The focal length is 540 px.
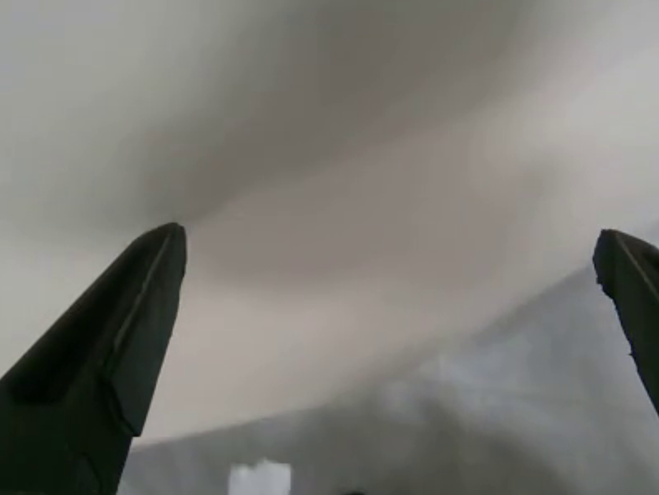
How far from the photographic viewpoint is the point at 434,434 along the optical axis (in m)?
0.681

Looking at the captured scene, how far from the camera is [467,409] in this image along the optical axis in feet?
2.207

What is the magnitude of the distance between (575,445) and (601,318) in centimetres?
15.0

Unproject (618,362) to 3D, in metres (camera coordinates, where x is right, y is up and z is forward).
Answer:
(0.329, -0.131, 0.599)

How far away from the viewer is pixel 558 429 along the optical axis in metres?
0.617

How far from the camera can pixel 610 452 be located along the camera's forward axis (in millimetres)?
587

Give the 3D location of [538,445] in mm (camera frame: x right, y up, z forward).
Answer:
(246, -234, 623)

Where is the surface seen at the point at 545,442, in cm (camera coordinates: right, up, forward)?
(25.3, -22.9, 62.1)

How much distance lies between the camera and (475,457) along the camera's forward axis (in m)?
0.655

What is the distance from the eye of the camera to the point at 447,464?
0.669 meters

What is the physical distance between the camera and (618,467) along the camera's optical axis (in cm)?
58.0

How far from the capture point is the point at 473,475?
25.62 inches

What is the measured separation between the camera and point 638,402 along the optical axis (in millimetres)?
583
